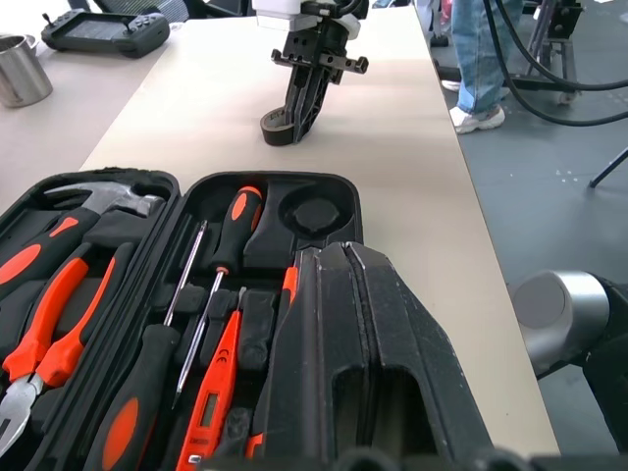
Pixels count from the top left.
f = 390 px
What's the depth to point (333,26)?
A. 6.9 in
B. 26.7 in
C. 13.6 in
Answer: C
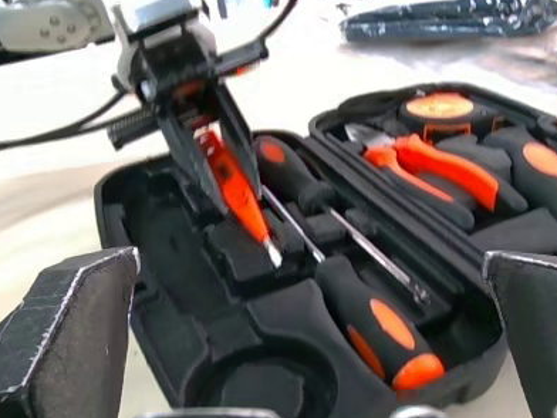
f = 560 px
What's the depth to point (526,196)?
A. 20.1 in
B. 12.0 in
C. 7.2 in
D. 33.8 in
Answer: B
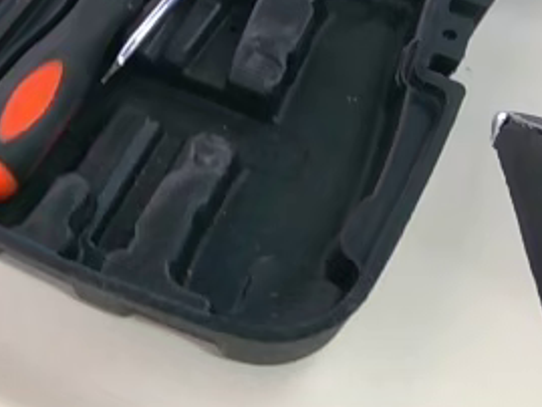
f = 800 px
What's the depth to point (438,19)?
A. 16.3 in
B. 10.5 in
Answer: B
